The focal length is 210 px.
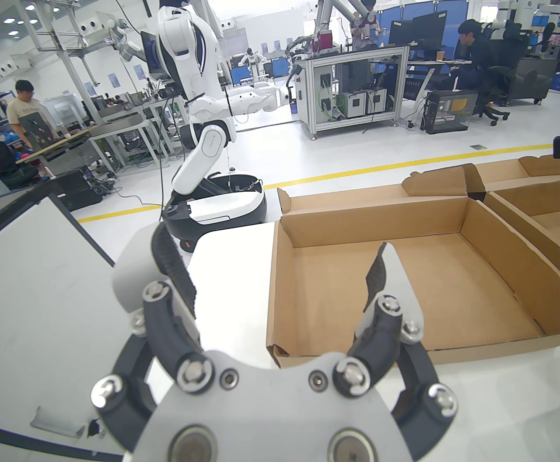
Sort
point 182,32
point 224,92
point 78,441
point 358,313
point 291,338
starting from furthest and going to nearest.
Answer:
point 224,92
point 182,32
point 78,441
point 358,313
point 291,338

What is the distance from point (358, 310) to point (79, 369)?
1.715 ft

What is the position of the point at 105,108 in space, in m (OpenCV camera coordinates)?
(-2.697, -2.016, 3.176)

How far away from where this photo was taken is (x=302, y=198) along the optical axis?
0.60 m

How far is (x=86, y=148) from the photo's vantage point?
123.42 inches

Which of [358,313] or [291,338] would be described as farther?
[358,313]

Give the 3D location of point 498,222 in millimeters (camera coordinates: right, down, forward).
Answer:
(314, -15, 270)

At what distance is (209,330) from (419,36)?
3601 millimetres

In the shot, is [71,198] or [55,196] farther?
[71,198]

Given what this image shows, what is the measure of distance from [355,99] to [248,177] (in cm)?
207.7

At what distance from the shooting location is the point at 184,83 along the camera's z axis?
0.91 m

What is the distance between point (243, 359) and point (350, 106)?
10.536 feet

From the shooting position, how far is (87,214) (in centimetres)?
241.0

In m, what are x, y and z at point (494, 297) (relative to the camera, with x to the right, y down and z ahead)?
(0.289, 0.083, 0.251)

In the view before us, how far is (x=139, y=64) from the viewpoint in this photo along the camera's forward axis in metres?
3.94

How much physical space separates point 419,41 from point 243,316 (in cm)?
354.8

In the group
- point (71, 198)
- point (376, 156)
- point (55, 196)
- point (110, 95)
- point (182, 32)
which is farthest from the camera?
point (110, 95)

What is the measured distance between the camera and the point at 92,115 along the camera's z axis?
10.268 ft

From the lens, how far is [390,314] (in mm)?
81

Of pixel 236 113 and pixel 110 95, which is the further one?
pixel 110 95

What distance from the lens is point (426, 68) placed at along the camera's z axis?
2.46 m

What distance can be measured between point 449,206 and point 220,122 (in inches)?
46.58

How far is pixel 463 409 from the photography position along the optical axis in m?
0.18
